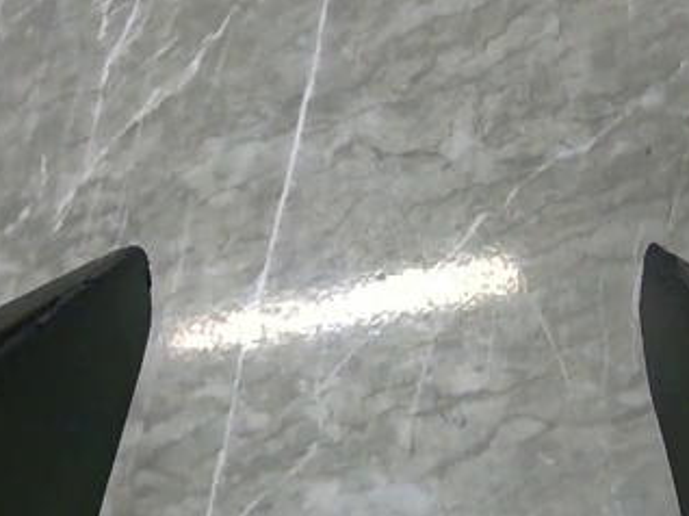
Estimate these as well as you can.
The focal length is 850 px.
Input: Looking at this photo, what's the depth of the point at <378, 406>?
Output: About 31.9 cm
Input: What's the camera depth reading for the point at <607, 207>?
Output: About 28.9 cm
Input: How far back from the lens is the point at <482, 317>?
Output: About 30.5 cm
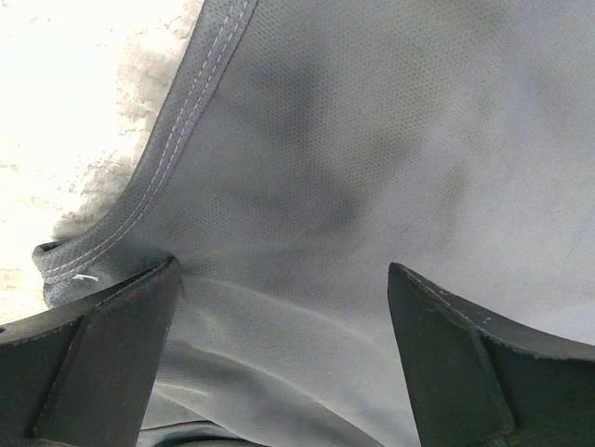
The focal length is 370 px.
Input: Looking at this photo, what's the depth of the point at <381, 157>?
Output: About 14.0 cm
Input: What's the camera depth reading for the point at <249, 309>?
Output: About 16.4 cm
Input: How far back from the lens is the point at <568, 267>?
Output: About 19.1 cm
